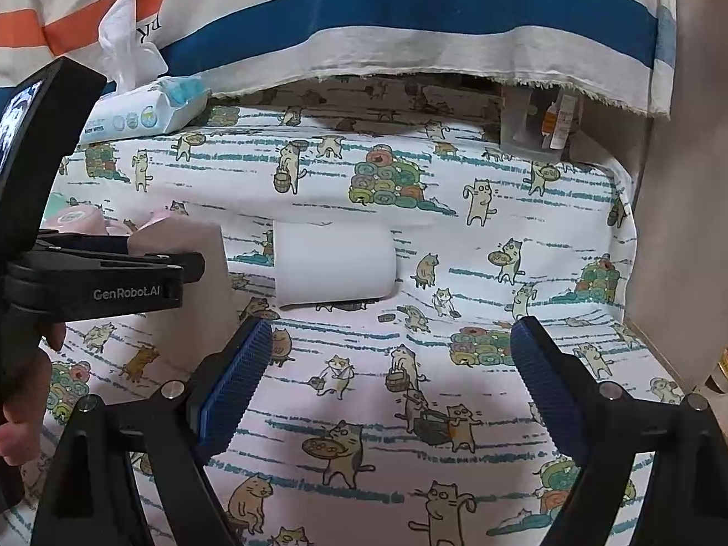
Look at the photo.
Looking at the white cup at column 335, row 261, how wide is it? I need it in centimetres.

About 7.2 centimetres

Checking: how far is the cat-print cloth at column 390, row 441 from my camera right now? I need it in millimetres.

About 185 millimetres

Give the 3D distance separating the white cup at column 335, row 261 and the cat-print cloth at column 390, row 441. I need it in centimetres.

About 15.9 centimetres

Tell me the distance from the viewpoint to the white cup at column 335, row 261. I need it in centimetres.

About 29.3 centimetres

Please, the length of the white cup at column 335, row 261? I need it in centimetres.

About 10.9 centimetres

